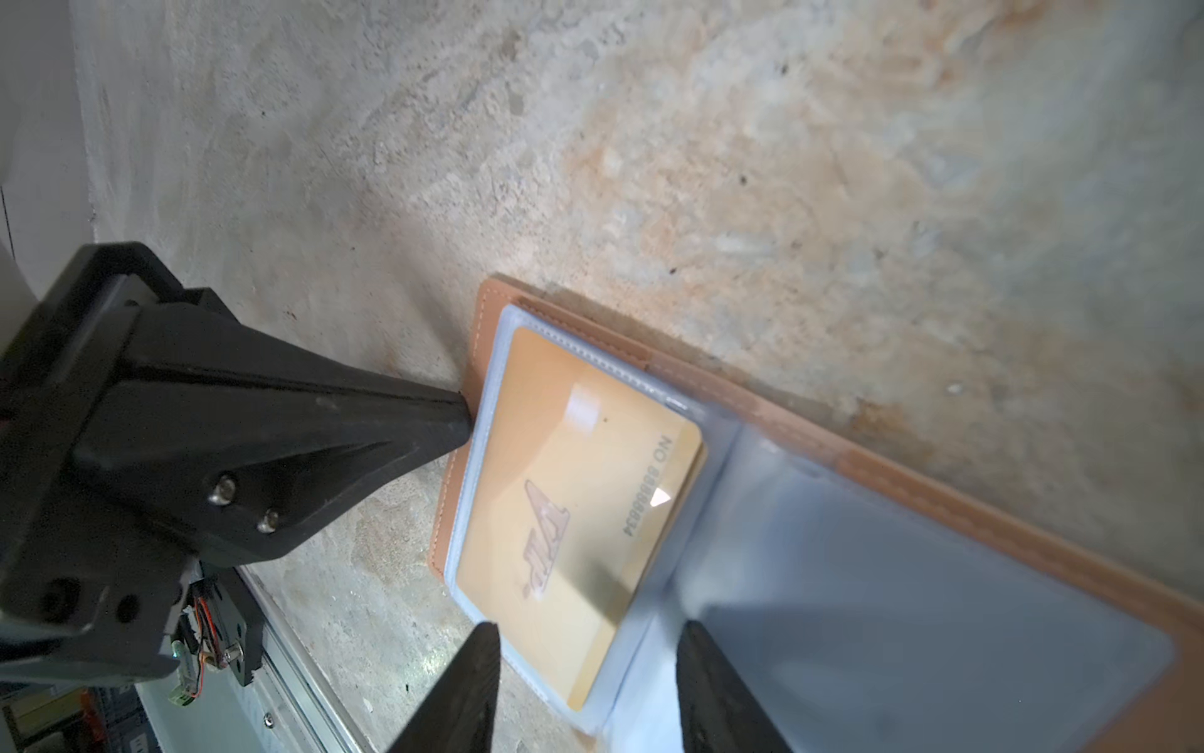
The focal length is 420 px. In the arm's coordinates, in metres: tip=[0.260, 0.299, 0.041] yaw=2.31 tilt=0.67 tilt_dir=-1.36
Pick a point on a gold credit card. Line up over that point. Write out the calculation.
Gold credit card: pixel (572, 509)
Spot straight below the gripper: (601, 621)
Offset right in the picture: about -0.009 m
Offset up in the picture: about 0.024 m
Picture right, in the arm's axes = (cos(yaw), sin(yaw)) = (cos(2.31), sin(2.31)) = (-0.674, 0.739)
Picture up, in the arm's axes = (-sin(yaw), cos(yaw)) = (-0.739, -0.674)
Move = offset right * picture right + offset up * picture up = -0.009 * (-0.674, 0.739) + 0.024 * (-0.739, -0.674) = (-0.012, -0.023) m
Target = tip + move = (0.260, 0.299) + (-0.012, -0.023) = (0.248, 0.276) m
Length of the move = sqrt((-0.012)^2 + (-0.023)^2) = 0.026 m
Lined up before moving (within 0.02 m)? 0.026 >= 0.02, so no
